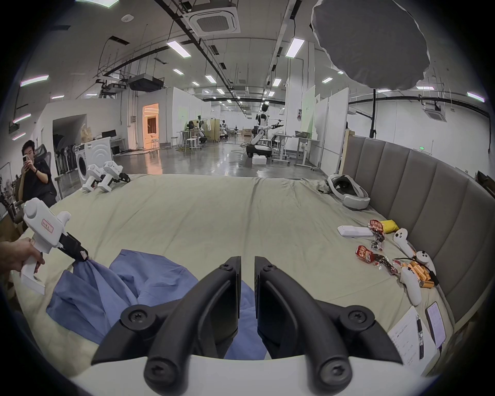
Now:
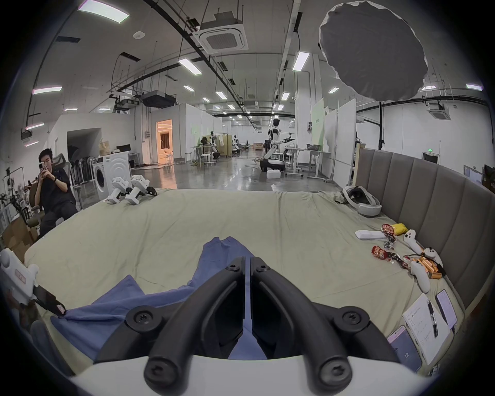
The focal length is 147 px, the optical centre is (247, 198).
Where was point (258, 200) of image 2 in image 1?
[232, 186]
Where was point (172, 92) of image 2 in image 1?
[160, 75]
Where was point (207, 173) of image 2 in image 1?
[193, 158]
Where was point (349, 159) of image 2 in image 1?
[337, 148]
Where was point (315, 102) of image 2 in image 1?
[306, 90]
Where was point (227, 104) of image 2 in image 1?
[217, 89]
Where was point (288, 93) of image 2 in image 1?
[279, 80]
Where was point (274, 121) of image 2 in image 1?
[263, 106]
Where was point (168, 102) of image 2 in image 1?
[155, 86]
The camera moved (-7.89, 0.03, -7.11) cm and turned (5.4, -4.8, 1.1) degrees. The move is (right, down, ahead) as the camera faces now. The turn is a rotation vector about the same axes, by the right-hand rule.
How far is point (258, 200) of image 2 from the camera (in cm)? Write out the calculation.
Same point in image 1: (232, 186)
Lens distortion: small
Corrected for the turn = (232, 186) rotated by (-5.4, 4.8, -1.1) degrees = (244, 200)
Disparity in x = 244 - 258 = -14 px
Pixels from centre = 244 - 247 = -3 px
Depth = (focal length · move right - pixels from centre · move ahead) / disparity = (147 · (-7.89) - (-3) · (-7.11)) / (-14) = (-1159.83 - 21.33) / (-14) = -1181.16 / (-14) = 84.4 cm
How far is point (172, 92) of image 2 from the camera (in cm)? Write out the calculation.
Same point in image 1: (160, 75)
Lens distortion: too large to triangulate
Depth by eye ≈ 552.5 cm
